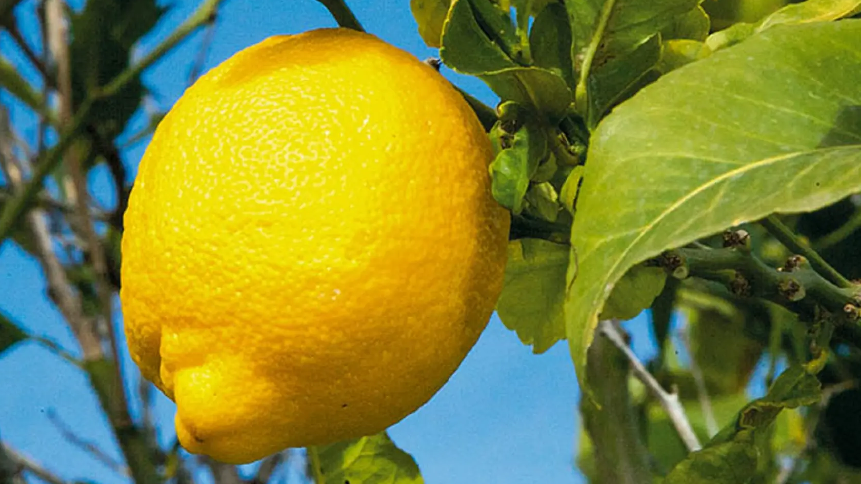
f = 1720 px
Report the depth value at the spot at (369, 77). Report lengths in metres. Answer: 0.346 metres.
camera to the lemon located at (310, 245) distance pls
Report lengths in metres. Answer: 0.330 metres.
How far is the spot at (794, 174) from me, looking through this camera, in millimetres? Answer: 300 millimetres.
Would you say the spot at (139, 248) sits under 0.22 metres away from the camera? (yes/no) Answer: No.
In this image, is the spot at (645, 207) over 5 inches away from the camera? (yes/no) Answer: Yes.
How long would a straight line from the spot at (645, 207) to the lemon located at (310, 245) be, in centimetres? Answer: 6.8 centimetres.
